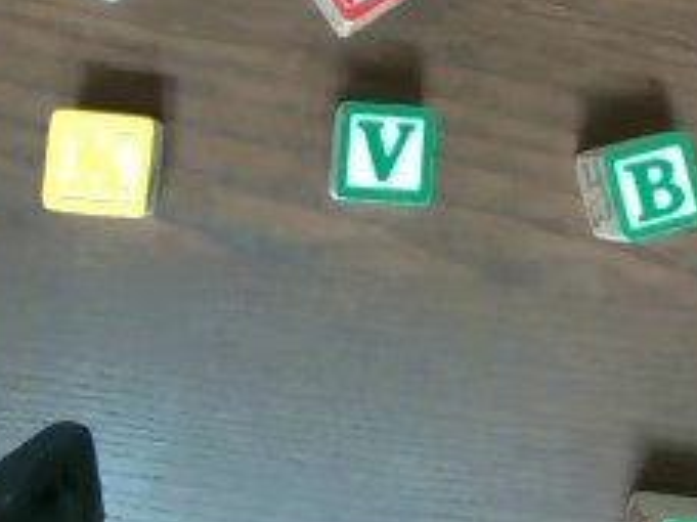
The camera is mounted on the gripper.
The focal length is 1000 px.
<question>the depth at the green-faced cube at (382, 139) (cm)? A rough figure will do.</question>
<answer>Approximately 31 centimetres.</answer>
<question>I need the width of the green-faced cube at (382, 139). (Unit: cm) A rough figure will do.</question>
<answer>3 centimetres or so.</answer>
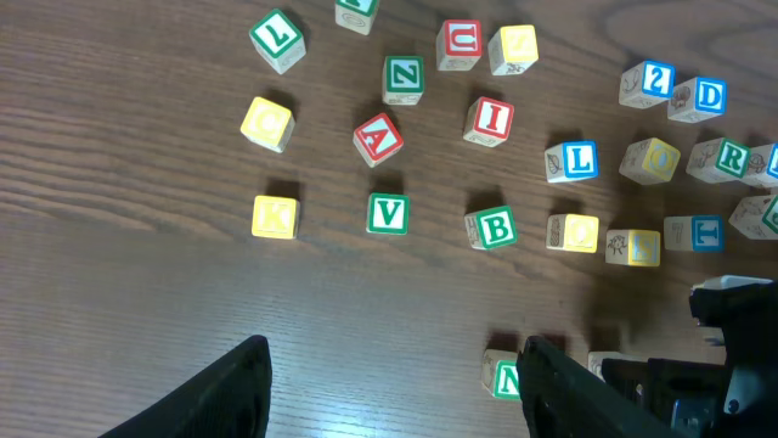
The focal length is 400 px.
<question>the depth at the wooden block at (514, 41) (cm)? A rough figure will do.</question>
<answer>Approximately 32 centimetres.</answer>
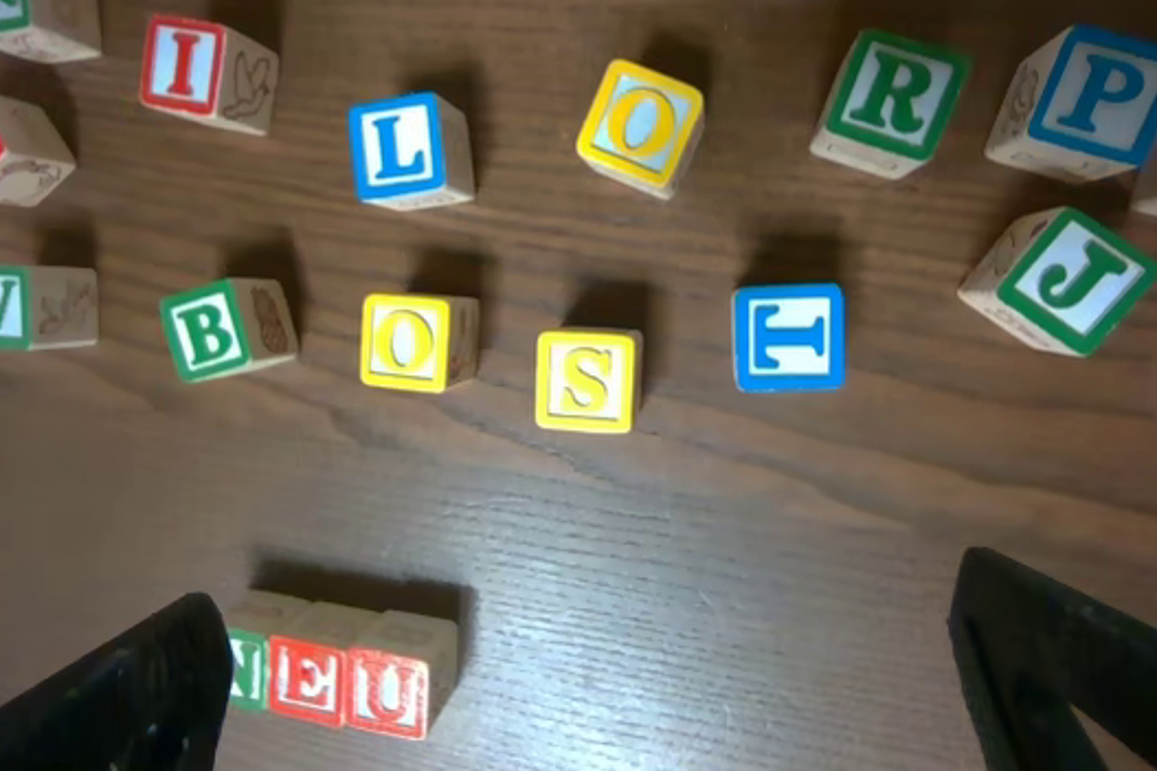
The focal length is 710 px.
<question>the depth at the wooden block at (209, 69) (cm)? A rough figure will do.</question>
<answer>Approximately 23 centimetres.</answer>
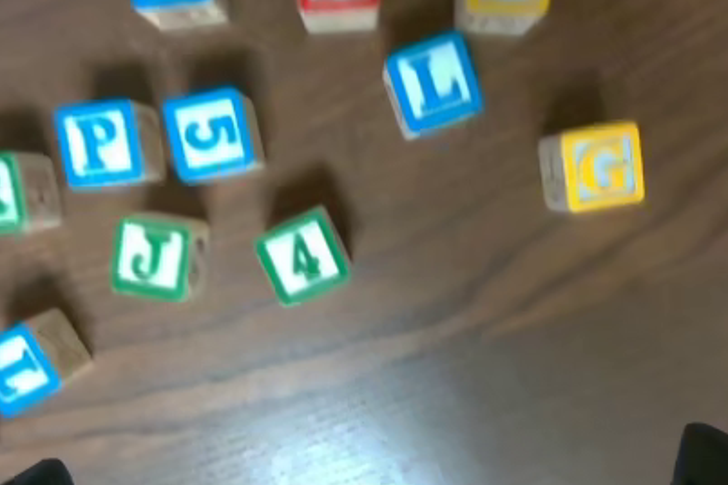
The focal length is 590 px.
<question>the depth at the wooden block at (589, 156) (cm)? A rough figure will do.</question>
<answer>Approximately 22 centimetres.</answer>
